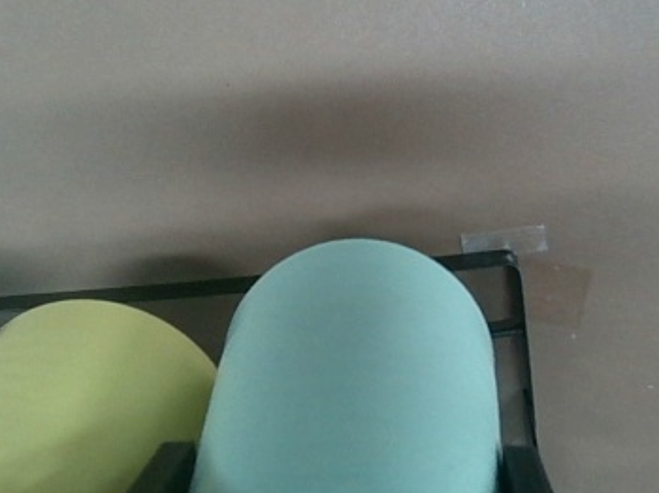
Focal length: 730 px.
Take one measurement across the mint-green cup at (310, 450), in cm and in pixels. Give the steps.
True size ≈ 5.6 cm
Edge pixels: (198, 450), (499, 450)
Apparent size = 499 - 198 = 301 px
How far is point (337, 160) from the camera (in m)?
0.257
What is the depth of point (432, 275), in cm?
17.0
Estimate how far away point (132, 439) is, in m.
0.162
